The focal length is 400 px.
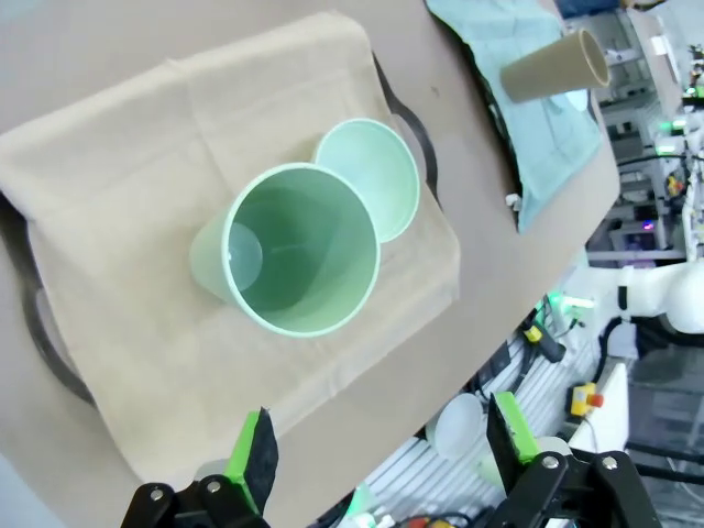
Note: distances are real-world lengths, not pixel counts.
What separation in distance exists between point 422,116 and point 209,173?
270 millimetres

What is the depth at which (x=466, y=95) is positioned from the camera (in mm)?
501

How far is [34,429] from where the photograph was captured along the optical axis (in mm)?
234

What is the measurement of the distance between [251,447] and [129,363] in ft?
0.745

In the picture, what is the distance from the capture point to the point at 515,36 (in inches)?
22.54

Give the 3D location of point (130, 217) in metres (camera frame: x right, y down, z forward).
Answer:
(-0.176, -0.042, 0.281)

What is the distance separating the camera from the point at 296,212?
267 millimetres

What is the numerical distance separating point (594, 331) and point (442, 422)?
0.541 m

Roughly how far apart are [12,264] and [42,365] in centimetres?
8.3

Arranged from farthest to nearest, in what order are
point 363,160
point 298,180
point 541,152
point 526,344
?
point 526,344 > point 541,152 > point 363,160 > point 298,180

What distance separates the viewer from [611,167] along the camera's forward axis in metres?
0.787

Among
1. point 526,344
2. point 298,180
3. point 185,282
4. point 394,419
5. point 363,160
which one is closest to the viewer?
point 298,180

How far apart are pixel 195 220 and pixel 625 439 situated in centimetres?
156.3

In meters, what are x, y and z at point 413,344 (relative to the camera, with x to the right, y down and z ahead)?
(0.069, 0.085, 0.447)

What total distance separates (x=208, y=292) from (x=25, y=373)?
0.176 metres

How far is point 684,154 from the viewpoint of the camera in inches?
61.91

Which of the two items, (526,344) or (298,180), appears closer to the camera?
(298,180)

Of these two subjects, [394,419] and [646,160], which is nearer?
[394,419]

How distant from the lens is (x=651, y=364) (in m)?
2.956

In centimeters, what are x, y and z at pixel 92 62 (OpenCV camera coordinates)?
(-22.2, -17.8, 25.8)

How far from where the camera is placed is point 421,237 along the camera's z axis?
0.429 m

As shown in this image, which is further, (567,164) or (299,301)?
(567,164)

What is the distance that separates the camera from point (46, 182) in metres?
0.237
